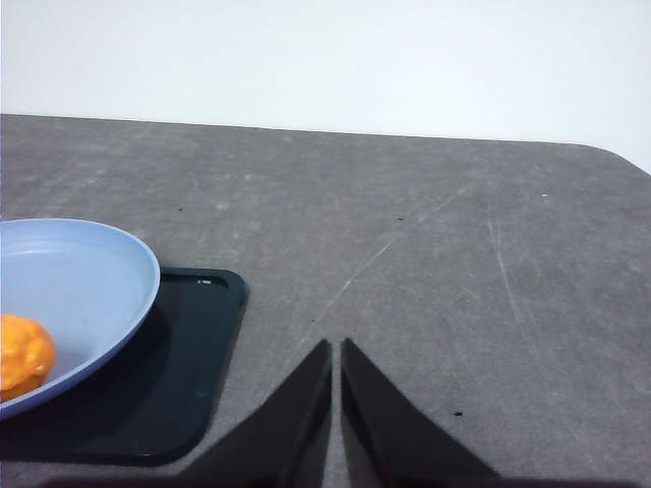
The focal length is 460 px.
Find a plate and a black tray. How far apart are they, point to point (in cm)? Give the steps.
Plate: at (79, 277), depth ≈ 34.1 cm
Black tray: at (140, 411), depth ≈ 25.0 cm
Offset across the image ≈ 10.6 cm
Depth offset = 34.1 − 25.0 = 9.1 cm
Distance = √(offset across the image² + depth offset²) = √(10.6² + 9.1²) = 14.0 cm
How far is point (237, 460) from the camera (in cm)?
6.9
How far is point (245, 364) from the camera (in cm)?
28.8
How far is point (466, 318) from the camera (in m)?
0.341
